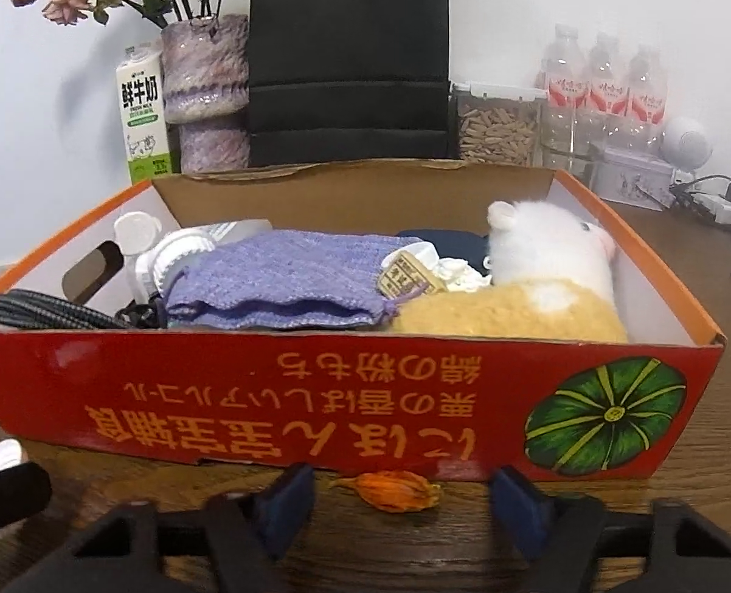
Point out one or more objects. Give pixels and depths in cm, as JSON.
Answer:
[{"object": "black paper bag", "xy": [349, 49], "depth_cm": 49.4}, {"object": "purple knitted cloth", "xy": [281, 286], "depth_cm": 17.6}, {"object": "milk carton", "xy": [142, 115], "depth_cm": 57.9}, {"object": "red cardboard box", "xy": [306, 406], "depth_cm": 13.9}, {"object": "plush toy", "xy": [550, 267], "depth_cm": 16.7}, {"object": "orange dried flower bud", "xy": [397, 490], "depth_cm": 14.6}]

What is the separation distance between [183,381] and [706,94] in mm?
760

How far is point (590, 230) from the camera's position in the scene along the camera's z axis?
0.620ft

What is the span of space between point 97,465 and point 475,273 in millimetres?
195

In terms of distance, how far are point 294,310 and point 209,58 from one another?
511 millimetres

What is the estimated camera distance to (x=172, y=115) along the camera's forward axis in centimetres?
55.1

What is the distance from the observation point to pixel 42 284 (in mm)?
214

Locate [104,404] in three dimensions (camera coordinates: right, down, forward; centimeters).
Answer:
(-10.1, 3.7, 15.0)

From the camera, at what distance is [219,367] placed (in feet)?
0.437

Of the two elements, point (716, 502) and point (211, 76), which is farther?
point (211, 76)

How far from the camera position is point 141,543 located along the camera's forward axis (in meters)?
0.065

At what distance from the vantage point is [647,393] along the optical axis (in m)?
0.124

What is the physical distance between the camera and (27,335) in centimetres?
13.5

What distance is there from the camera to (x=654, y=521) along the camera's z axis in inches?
2.61

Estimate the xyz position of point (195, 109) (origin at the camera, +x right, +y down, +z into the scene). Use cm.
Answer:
(-22.8, -25.5, 54.0)

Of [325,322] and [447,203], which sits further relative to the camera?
[447,203]

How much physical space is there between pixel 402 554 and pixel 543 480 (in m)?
0.062

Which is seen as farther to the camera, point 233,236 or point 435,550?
point 233,236
